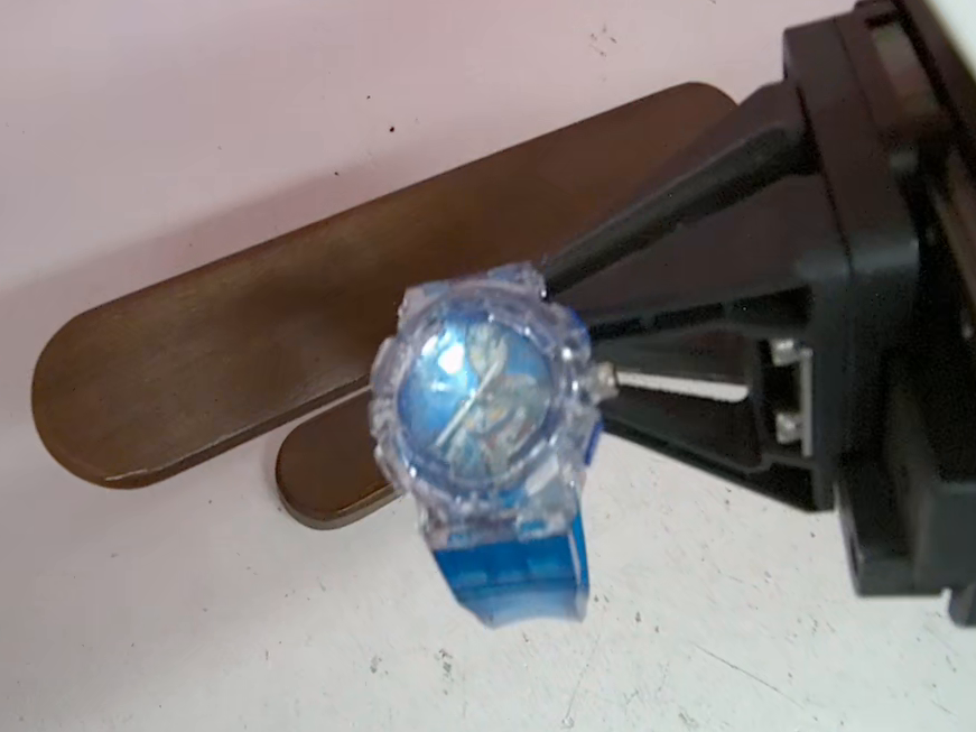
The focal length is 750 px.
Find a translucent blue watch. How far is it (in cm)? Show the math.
Position in the image: (484, 379)
Opposite edges: (371, 428), (591, 454)
Apparent size = sqrt((591 - 371)^2 + (454 - 428)^2) = 222 px
Actual size: about 3.5 cm
Distance from the camera = focal length * actual size / apparent size = 750 * 3.5 / 222 = 11.8 cm
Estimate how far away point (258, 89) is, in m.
0.451
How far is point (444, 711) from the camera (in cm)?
31.4
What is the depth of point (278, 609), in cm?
32.2
